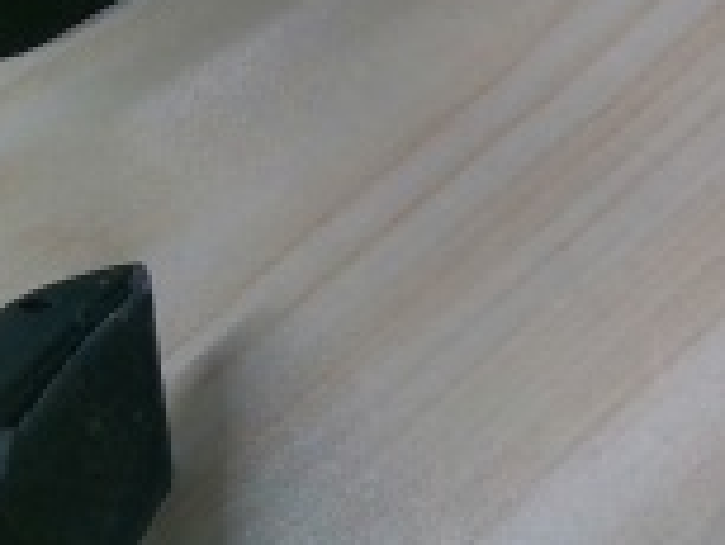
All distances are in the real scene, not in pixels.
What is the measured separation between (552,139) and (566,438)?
0.036m

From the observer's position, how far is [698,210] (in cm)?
11.1

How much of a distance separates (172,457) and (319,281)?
2.3 cm

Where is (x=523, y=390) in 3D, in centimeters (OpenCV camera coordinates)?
(1.7, 1.2, 10.4)

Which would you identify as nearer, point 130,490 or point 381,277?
point 130,490

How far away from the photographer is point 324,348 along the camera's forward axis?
0.109 meters

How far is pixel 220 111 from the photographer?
0.123 m

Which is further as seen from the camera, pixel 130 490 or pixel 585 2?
pixel 585 2

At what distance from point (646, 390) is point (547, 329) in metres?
0.012

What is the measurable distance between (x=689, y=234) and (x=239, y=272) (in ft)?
0.162

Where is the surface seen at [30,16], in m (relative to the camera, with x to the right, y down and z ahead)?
(-0.039, -0.030, 0.126)

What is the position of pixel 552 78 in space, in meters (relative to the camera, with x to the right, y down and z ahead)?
(0.023, -0.023, 0.121)

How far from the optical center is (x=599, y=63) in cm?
12.1

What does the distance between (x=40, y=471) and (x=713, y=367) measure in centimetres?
6.5

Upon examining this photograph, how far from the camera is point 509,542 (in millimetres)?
98

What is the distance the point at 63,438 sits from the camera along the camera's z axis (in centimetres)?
7.6

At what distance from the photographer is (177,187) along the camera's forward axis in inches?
4.70

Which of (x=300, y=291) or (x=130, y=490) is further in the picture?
(x=300, y=291)

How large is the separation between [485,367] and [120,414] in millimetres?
38

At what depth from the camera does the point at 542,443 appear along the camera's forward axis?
0.102 meters

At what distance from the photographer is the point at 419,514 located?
0.100 metres
